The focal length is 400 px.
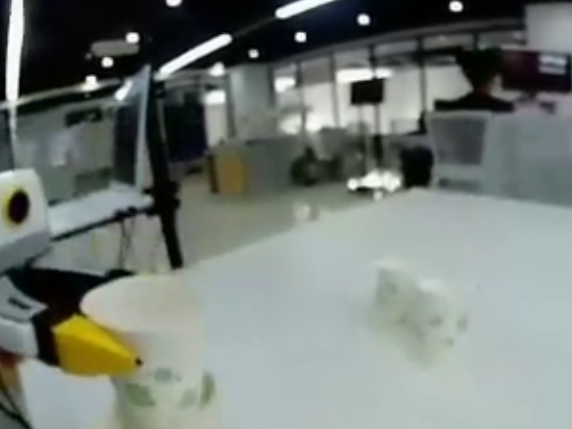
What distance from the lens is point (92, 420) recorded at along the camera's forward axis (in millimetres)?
341

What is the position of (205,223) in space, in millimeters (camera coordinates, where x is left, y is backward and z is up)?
(920, -4570, -86)

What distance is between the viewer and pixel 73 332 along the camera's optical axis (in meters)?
0.179

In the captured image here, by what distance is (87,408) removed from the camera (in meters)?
0.362

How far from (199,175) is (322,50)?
2.727 metres

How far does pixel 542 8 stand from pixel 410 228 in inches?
196.23

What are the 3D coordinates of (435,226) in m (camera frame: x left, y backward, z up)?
(-0.323, -0.837, -0.023)

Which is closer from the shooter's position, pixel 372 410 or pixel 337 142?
pixel 372 410

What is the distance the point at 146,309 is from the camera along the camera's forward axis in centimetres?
20.2

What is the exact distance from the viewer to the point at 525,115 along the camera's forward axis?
3.278 feet

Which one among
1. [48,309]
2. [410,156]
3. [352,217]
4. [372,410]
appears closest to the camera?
[48,309]

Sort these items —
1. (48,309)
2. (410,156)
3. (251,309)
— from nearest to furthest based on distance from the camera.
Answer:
1. (48,309)
2. (251,309)
3. (410,156)

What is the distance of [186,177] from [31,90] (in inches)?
125.30

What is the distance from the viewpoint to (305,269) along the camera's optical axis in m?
0.694

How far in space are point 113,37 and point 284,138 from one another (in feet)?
9.656

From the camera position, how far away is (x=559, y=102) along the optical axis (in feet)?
8.023

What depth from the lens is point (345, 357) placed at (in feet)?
1.345

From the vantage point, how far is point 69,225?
65.8 centimetres

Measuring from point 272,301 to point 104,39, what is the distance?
18.827 ft

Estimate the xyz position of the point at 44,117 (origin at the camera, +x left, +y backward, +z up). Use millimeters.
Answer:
(3926, -5586, 1658)

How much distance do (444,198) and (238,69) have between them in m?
5.571

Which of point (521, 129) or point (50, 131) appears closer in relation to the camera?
point (521, 129)

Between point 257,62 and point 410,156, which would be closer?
point 410,156
